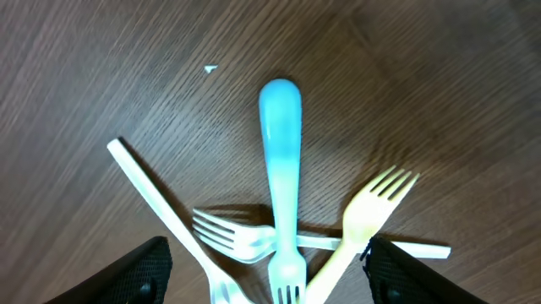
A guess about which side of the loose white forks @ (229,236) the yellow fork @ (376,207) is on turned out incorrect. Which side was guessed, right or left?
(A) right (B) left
B
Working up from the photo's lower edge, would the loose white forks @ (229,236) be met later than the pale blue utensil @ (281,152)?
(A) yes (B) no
B
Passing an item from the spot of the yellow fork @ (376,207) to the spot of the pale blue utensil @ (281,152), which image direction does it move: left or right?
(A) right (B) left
B
